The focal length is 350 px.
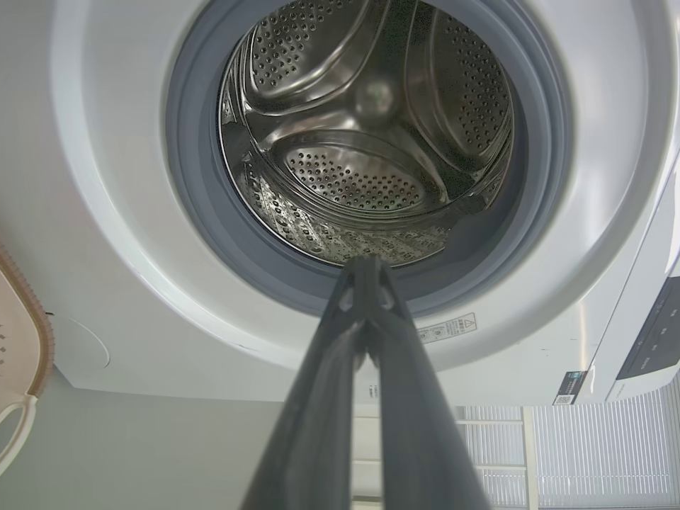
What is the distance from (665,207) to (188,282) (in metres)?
0.47

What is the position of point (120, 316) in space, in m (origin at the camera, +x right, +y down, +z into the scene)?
(-0.253, 0.071, 0.425)

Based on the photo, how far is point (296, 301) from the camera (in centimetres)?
39.7

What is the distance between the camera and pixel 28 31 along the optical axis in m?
0.26

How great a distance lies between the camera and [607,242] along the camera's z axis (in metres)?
0.29

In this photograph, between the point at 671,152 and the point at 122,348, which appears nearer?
the point at 671,152

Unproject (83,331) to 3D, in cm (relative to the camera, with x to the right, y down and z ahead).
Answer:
(-31.5, 9.5, 45.6)

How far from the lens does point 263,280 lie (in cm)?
38.7

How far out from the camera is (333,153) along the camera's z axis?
2.262 feet

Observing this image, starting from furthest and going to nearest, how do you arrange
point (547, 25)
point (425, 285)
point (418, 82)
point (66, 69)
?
point (418, 82) > point (425, 285) > point (66, 69) > point (547, 25)

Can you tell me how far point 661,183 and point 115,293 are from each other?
1.762 feet

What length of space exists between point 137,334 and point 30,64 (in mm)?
295

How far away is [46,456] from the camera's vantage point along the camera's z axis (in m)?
0.53

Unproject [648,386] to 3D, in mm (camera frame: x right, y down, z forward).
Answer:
(385, 166, 399)

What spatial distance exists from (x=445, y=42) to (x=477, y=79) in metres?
0.08

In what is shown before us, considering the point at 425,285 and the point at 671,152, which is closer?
the point at 671,152

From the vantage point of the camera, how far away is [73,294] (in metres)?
0.42

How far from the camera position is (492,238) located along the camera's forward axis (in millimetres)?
335

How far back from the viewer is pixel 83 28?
0.27m

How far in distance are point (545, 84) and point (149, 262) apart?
407mm

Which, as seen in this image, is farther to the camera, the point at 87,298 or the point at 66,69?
the point at 87,298

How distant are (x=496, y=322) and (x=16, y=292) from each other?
1.616 feet

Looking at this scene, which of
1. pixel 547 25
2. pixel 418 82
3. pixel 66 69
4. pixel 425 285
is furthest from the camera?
pixel 418 82
